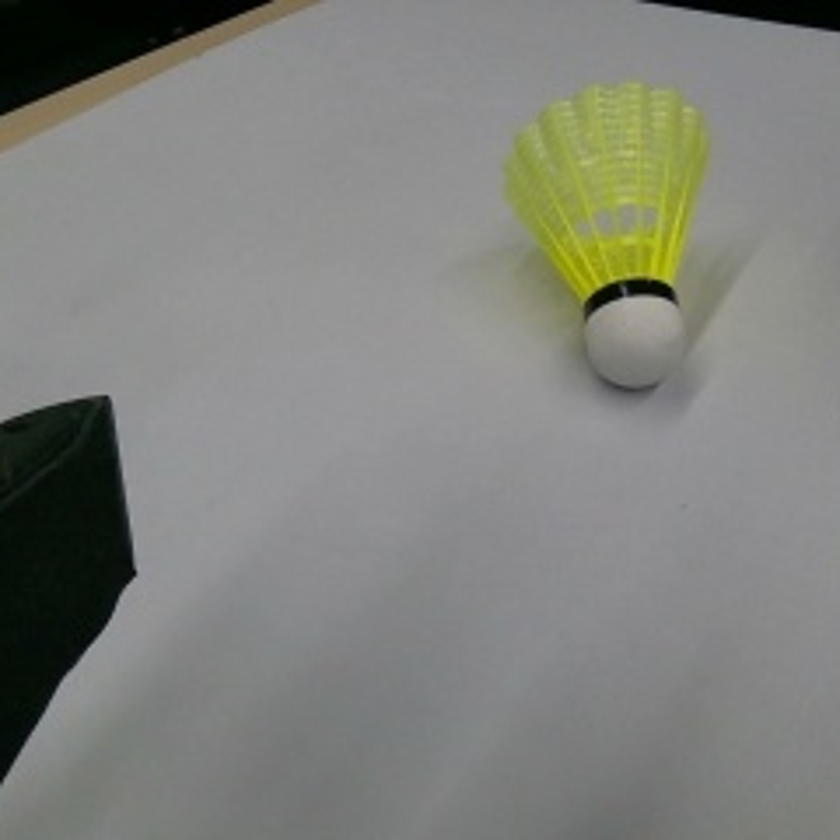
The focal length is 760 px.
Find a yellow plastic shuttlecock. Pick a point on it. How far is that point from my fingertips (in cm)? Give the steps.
Where the fingertips would meet: pixel (512, 434), depth: about 11.2 cm
Yellow plastic shuttlecock: pixel (607, 162), depth: about 21.6 cm
Forward = object depth - fingertip depth = 21.6 - 11.2 = 10.4 cm
Right of the fingertips: about 3.6 cm
Down from the fingertips: about -7.5 cm
Straight-line distance = sqrt(forward^2 + right^2 + down^2) = sqrt(10.4^2 + 3.6^2 + (-7.5)^2) = 13.3 cm
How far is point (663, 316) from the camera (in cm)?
20.3
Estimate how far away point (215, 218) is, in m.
0.29
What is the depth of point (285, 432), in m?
0.21
